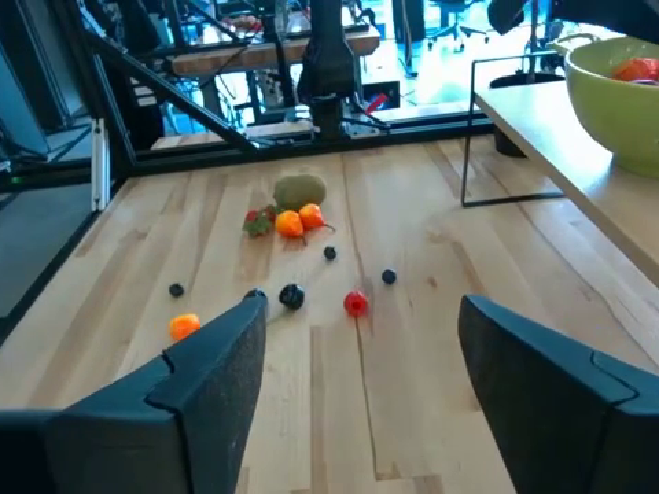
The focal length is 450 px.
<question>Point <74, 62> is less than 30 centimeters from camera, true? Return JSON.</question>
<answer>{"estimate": false}</answer>
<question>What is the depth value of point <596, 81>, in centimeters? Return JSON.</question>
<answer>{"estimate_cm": 26.8}</answer>
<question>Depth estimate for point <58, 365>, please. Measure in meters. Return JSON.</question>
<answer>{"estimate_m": 0.419}</answer>
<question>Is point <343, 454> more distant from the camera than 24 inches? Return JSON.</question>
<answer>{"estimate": false}</answer>
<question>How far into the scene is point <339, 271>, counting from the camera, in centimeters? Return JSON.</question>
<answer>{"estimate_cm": 49.0}</answer>
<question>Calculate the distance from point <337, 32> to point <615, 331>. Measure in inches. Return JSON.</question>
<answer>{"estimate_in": 21.0}</answer>
